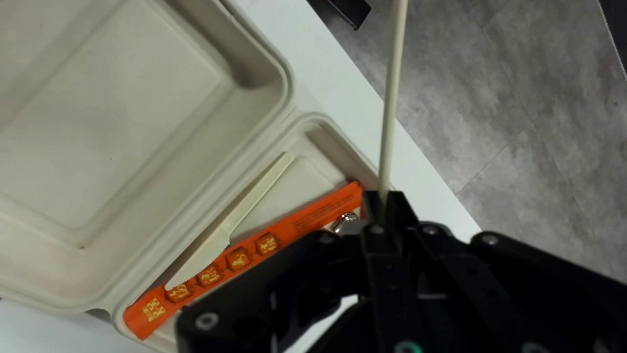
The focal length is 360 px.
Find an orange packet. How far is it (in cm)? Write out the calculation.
Pixel: (155, 307)
Edges: (128, 326), (358, 183)
Apparent size = √((358 - 128)² + (326 - 183)²) = 271 px
True size ≈ 21.8 cm
Depth = focal length × true size / apparent size = 360 × 21.8 / 271 = 29.0 cm
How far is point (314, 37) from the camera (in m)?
0.289
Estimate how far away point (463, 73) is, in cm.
134.2
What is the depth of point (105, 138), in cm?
25.8
